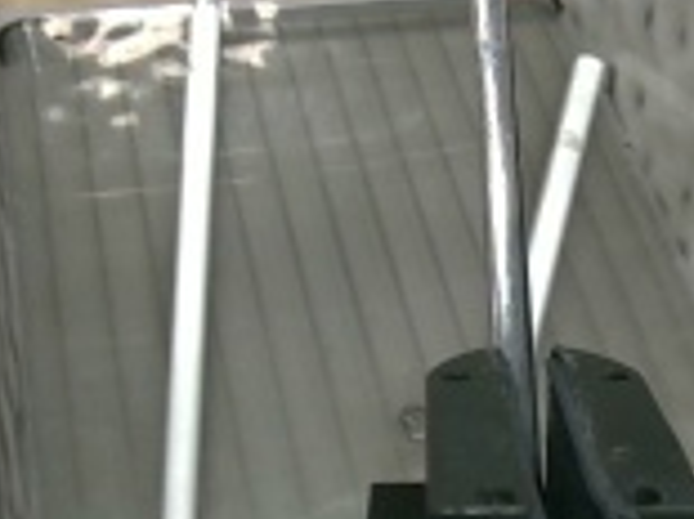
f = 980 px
is the camera less than 5.7 inches away from point (347, 60)
Answer:
no
is the camera less than 10 inches away from point (655, 328)
Answer:
yes
is the camera less than 4 inches away from point (338, 503)
Answer:
no
is the camera less than 4 inches away from point (109, 279)
Answer:
no
is the camera less than 6 inches away from point (405, 64)
Answer:
no
is the camera less than 20 inches away from point (329, 51)
Answer:
yes
point (651, 64) further than 4 inches from cam
Answer:
yes
From point (347, 60), how far is point (338, 503)? Answer in a sentence.
Answer:
It's about 4.7 inches.
